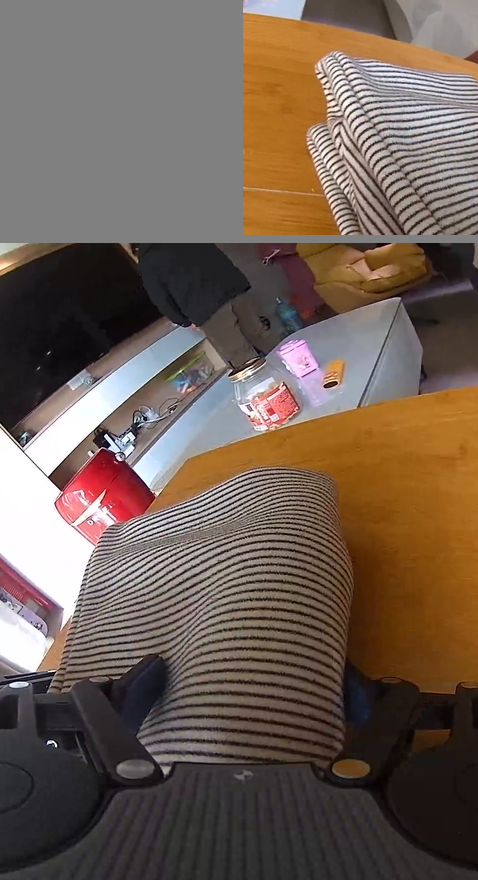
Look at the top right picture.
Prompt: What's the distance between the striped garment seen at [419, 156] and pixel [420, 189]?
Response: ~1.8cm

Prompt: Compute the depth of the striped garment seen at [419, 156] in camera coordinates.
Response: ~13.6cm

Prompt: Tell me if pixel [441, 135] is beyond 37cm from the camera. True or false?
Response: False

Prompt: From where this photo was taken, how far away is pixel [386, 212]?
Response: ~12.3cm

